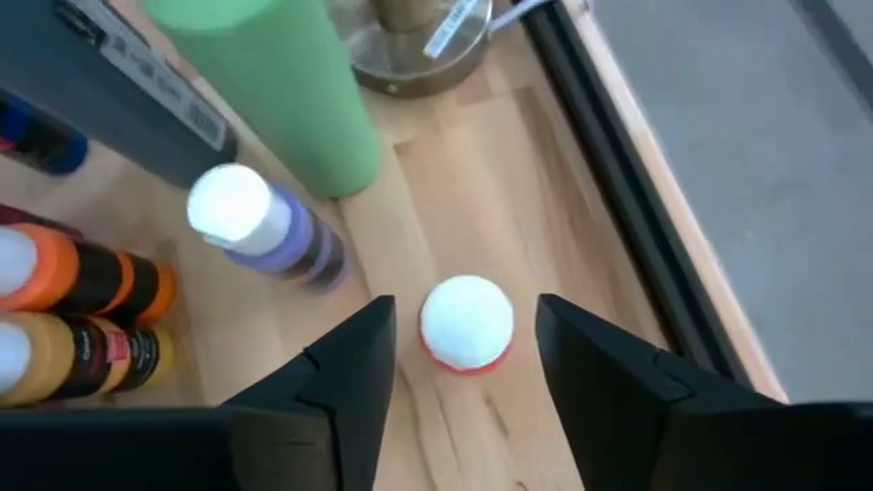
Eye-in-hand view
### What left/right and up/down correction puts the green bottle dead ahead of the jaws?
Left by 5.9cm and up by 6.4cm

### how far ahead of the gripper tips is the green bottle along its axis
4.1cm

